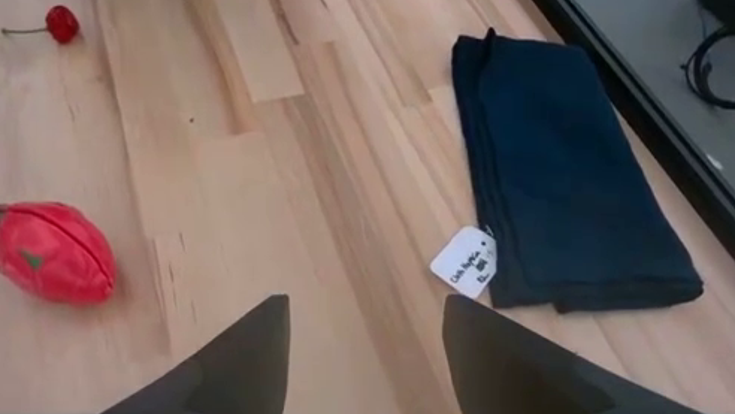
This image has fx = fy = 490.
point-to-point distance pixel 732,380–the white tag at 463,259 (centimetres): 18.3
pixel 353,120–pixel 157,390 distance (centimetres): 32.0
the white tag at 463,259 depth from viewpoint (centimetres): 31.9
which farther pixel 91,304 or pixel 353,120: pixel 353,120
